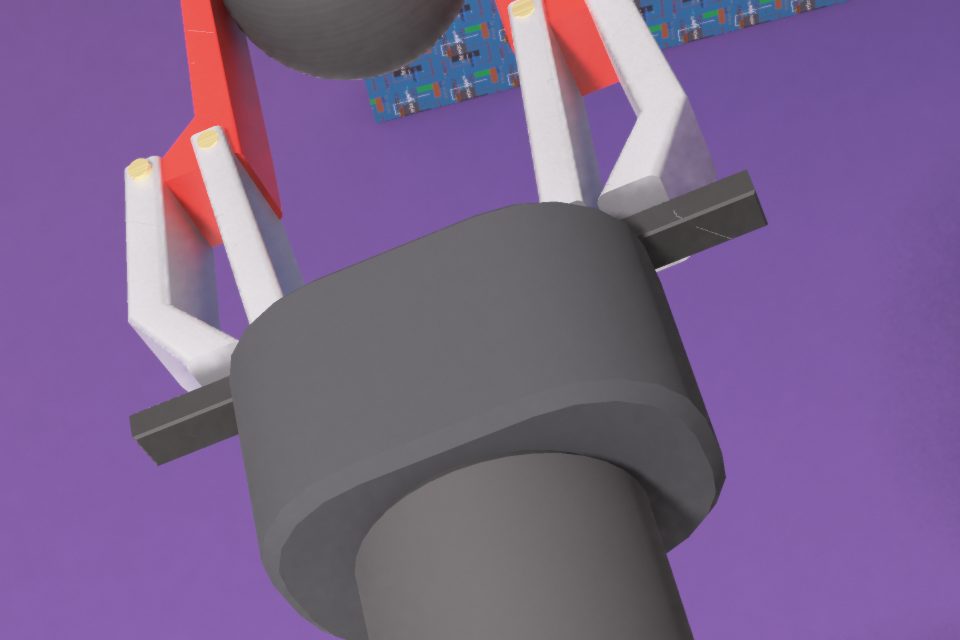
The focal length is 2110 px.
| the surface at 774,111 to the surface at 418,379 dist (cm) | 168 |
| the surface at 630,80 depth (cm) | 39 |
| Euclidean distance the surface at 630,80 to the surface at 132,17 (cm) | 190 |
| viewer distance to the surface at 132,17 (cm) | 222 |
